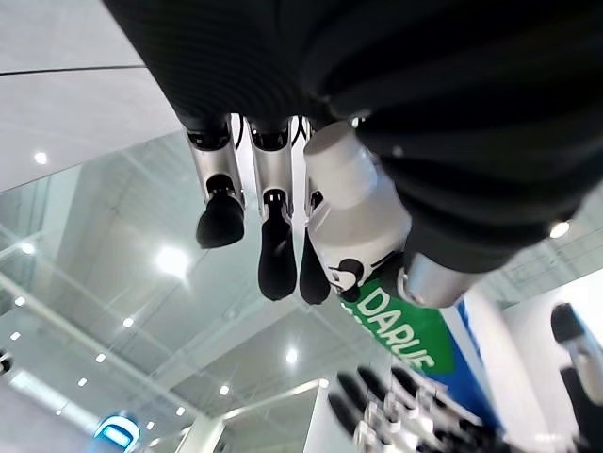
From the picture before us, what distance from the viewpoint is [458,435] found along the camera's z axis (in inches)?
7.33

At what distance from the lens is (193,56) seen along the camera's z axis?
0.066 metres

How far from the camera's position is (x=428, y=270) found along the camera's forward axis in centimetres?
8.5

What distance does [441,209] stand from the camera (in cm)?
6.1

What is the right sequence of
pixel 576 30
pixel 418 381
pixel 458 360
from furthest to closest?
pixel 418 381, pixel 458 360, pixel 576 30

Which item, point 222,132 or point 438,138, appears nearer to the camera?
point 438,138

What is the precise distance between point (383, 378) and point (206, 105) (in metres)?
0.212

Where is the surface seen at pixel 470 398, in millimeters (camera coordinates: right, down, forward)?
(93, 88, 169)

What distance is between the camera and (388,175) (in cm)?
6.6

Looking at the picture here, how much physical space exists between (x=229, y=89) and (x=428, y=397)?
0.707 ft

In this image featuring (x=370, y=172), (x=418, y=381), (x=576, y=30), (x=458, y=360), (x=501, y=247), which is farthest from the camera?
(x=418, y=381)

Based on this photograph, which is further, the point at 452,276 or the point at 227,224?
the point at 227,224

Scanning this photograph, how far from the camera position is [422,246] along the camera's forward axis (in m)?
0.078

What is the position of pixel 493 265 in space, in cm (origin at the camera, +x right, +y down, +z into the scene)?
(4.6, 0.5, 7.4)

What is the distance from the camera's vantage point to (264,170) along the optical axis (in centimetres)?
13.9

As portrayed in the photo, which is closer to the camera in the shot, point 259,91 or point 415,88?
point 415,88

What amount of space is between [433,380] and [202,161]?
0.164m

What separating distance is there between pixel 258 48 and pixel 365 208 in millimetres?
63

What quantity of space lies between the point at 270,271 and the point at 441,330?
8.4cm

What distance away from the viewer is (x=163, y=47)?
65 millimetres

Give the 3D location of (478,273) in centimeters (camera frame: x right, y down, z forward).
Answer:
(4.5, 0.7, 7.8)

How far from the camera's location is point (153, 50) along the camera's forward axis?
66 millimetres

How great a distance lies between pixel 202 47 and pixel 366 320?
11.8 cm
